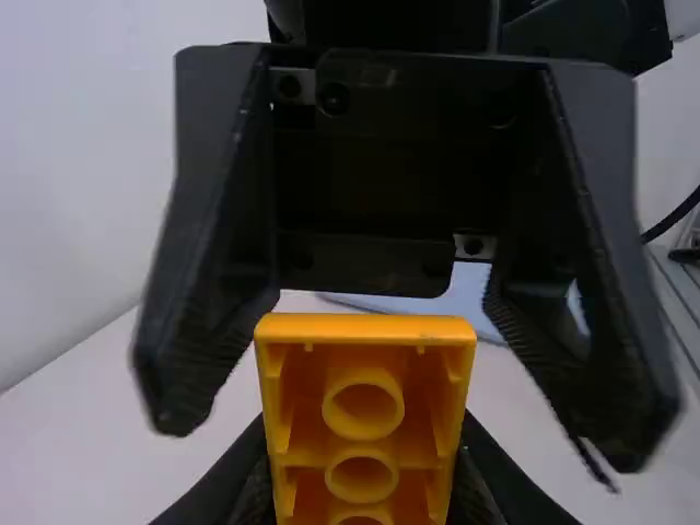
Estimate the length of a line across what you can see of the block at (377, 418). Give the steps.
Actual size ≈ 3.3 cm
Edge pixels: (264, 418), (463, 418)
Apparent size = 463 - 264 = 199 px
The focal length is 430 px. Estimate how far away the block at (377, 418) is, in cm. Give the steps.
Distance = focal length × actual size / apparent size = 430 × 3.3 / 199 = 7.1 cm
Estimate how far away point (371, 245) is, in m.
0.12
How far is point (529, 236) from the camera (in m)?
0.09
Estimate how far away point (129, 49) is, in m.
0.47
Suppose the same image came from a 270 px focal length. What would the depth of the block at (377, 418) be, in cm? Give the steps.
Distance = focal length × actual size / apparent size = 270 × 3.3 / 199 = 4.5 cm
